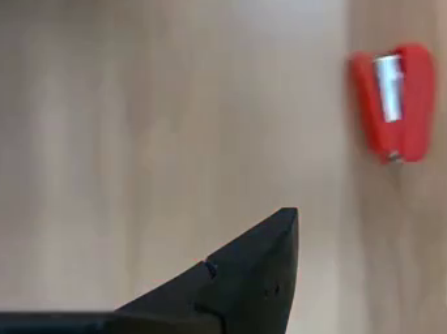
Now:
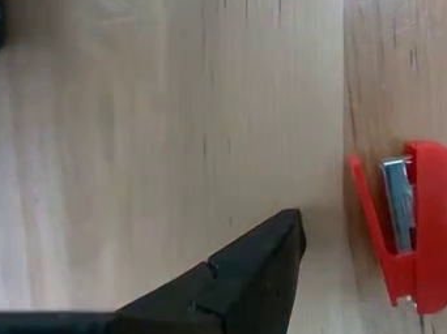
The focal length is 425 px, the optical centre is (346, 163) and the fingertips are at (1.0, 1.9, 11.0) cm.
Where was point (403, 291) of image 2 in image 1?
[390, 147]
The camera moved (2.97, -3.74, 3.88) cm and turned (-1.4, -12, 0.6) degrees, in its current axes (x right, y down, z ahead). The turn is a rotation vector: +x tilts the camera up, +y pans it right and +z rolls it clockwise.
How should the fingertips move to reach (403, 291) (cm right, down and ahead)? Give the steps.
In image 1: (390, 147)
Lens distortion: small
Without the rotation = (390, 147) rotated by (1.4, 12, -0.6) degrees = (483, 135)
Disparity in y = 135 - 291 = -156 px
Pixels from centre = 135 - 163 = -28 px
Depth = (focal length × move down - pixels from centre × move ahead) / disparity = (425 × (-3.74) - (-28) × 3.88) / (-156) = (-1589.5 - (-108.64)) / (-156) = -1480.86 / (-156) = 9.5 cm
Right of the camera = (x - centre x) × depth / focal length = (403 - 346) × 9.5 / 425 = 1.3 cm
Down from the camera = (y - centre y) × depth / focal length = (291 - 163) × 9.5 / 425 = 2.9 cm
Offset = (right, down, depth) - fingertips = (1.3, 2.9, 9.5) - (1.0, 1.9, 11.0) = (0.3, 1.0, -1.5) cm
Between the fingers? yes
